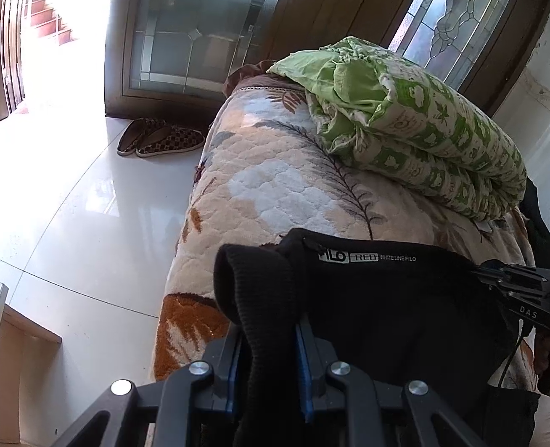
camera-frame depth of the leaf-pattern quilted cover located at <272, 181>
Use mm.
262 mm
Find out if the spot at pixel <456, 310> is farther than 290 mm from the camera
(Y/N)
N
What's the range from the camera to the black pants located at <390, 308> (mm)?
161 mm
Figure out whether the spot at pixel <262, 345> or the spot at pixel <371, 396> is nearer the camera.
the spot at pixel <371, 396>
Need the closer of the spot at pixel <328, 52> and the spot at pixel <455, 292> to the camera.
the spot at pixel <455, 292>
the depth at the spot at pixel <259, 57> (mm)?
818 mm
